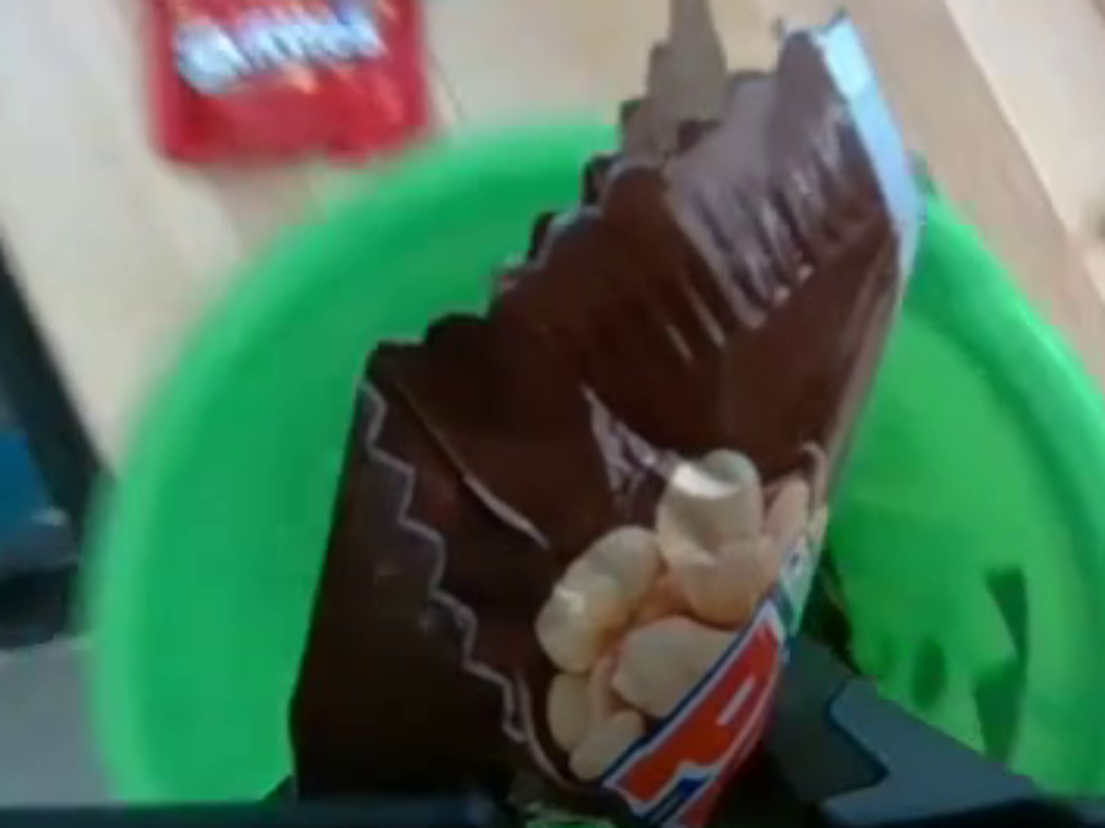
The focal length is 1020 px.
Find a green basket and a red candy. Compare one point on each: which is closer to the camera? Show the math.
Green basket: at (997, 545), depth ≈ 17.7 cm
Red candy: at (288, 26), depth ≈ 29.0 cm
Compare the depths: 17.7 < 29.0
Answer: green basket
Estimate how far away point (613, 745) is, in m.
0.068
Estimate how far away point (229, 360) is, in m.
0.164
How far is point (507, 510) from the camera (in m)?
0.068
